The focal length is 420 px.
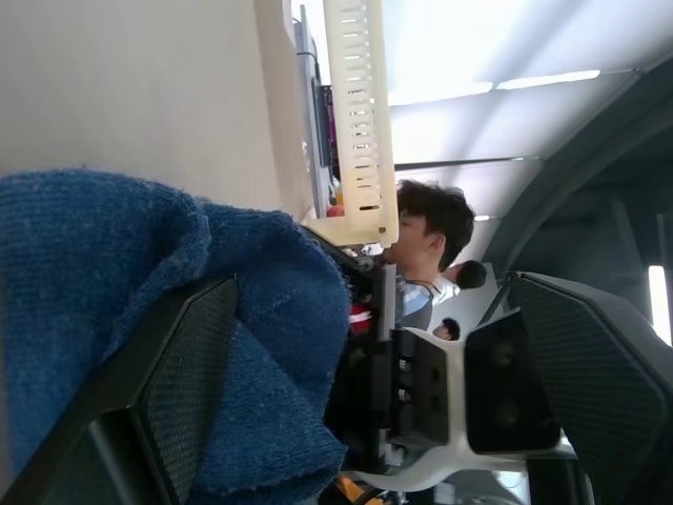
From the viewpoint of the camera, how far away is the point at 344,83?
0.351m

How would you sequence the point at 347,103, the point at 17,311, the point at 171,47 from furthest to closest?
the point at 347,103
the point at 171,47
the point at 17,311

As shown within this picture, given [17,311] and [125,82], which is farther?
[125,82]

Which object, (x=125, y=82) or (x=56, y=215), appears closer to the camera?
(x=56, y=215)

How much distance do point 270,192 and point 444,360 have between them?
0.593ft

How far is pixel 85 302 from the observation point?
0.072 meters

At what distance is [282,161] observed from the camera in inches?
13.95

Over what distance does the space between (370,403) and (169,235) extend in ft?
0.312

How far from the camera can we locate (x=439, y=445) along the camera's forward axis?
0.150 metres

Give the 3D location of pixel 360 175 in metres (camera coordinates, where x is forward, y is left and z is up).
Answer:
(0.372, -0.021, 0.071)

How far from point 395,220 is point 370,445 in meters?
0.264

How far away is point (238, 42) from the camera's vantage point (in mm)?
244

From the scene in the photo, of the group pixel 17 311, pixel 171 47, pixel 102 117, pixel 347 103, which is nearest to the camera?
pixel 17 311

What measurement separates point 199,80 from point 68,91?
0.091 m

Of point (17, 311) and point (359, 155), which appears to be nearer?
point (17, 311)

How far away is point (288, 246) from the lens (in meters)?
0.109

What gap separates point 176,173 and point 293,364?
0.247 ft

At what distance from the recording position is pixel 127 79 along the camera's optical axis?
114 mm

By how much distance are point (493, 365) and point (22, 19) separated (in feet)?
0.513

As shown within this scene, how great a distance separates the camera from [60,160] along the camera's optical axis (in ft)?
0.258

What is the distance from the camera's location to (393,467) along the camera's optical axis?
0.157 metres

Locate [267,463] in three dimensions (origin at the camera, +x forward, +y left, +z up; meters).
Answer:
(0.086, 0.014, -0.044)

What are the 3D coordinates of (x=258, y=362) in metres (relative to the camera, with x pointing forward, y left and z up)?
(0.099, 0.019, -0.026)
